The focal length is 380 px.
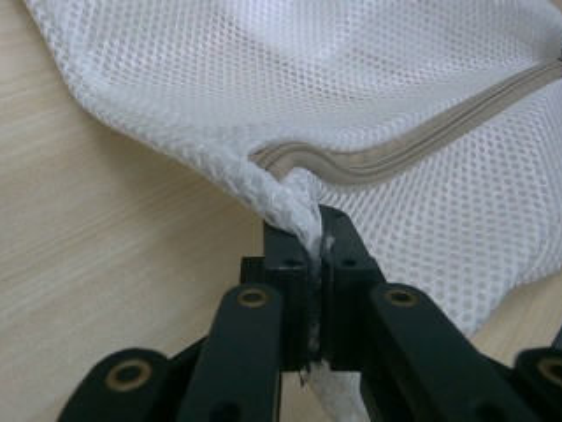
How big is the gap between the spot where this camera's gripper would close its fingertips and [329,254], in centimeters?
2.9

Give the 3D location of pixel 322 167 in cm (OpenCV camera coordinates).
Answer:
(1.4, -1.5, 13.4)

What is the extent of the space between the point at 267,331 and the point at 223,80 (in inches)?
5.85

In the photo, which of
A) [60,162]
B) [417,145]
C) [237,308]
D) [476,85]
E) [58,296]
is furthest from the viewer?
[476,85]

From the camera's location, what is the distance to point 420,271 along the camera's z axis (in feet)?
0.448

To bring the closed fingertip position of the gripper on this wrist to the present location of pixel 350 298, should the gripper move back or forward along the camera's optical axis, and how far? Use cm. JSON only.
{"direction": "back", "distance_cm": 3.6}

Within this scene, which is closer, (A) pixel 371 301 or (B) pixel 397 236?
(A) pixel 371 301

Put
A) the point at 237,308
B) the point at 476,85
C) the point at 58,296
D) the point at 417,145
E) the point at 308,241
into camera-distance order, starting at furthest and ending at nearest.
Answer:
the point at 476,85
the point at 417,145
the point at 58,296
the point at 308,241
the point at 237,308

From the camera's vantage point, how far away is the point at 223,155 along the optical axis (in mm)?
97

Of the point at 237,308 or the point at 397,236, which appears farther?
the point at 397,236

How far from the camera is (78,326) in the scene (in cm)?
12.2

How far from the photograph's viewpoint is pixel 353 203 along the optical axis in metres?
0.150

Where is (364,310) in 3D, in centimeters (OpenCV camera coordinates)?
(1.6, 1.9, 7.3)

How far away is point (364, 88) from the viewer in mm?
202

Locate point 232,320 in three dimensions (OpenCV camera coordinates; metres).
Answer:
(-0.008, 0.019, 0.065)

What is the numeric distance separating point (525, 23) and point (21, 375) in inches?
11.37

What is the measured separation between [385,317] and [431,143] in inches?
4.93

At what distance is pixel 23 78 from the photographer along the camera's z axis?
160mm

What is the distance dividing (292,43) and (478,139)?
0.105 metres

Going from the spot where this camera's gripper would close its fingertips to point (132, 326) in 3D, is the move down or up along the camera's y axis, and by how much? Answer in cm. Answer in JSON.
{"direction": "down", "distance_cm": 3.1}

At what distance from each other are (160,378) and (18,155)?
0.424ft

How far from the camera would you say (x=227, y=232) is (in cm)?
15.5

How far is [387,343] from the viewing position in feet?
0.205

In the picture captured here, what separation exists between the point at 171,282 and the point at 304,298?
7.3cm

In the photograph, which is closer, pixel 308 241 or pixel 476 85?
pixel 308 241

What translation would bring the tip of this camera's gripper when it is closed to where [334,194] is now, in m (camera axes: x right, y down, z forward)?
(0.013, -0.014, 0.031)

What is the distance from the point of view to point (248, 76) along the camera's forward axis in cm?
18.8
